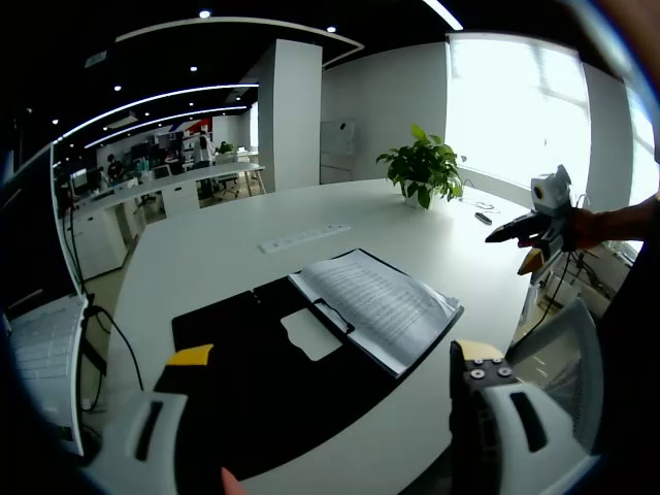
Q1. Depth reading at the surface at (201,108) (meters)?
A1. 4.92 metres or so.

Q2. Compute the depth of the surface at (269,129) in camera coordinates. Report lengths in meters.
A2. About 2.49 metres from the camera.

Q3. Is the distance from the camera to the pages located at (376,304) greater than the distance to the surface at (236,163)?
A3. nope

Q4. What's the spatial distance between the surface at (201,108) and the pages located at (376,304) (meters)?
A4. I get 7.69 metres.

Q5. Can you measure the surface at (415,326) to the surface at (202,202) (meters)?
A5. About 4.46 metres.

